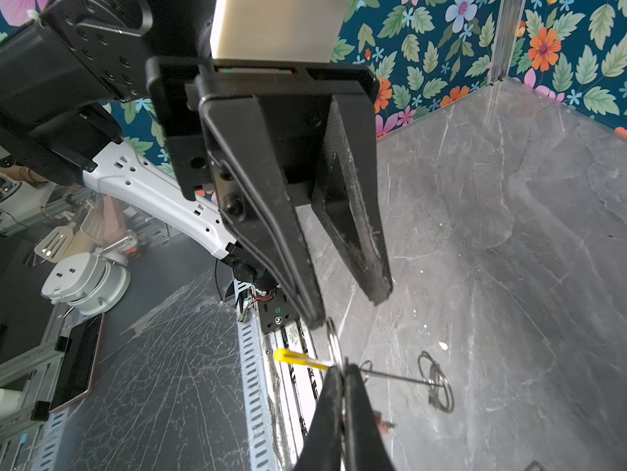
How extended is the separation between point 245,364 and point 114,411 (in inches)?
9.70

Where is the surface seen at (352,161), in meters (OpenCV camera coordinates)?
(0.017, -0.029, 0.107)

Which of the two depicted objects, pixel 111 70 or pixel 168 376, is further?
pixel 168 376

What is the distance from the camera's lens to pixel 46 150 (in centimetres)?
33.2

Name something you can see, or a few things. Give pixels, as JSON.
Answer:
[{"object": "small split ring", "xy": [332, 340]}]

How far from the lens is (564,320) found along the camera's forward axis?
34.6cm

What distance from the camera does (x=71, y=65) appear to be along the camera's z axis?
0.189 meters

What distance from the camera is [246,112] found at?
4.02 inches

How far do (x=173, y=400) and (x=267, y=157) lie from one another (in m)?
0.525

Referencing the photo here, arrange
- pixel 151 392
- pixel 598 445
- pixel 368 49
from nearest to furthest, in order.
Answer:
pixel 598 445 < pixel 151 392 < pixel 368 49

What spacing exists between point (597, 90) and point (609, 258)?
0.384 meters

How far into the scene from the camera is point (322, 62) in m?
0.130

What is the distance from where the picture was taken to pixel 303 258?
0.092 metres

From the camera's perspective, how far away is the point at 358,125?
0.371ft

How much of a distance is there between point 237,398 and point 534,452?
1.349ft

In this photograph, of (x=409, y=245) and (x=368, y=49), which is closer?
(x=409, y=245)

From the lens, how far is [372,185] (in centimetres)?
10.6

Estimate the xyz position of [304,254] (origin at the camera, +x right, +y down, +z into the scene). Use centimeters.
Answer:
(-0.2, 0.6, 9.3)
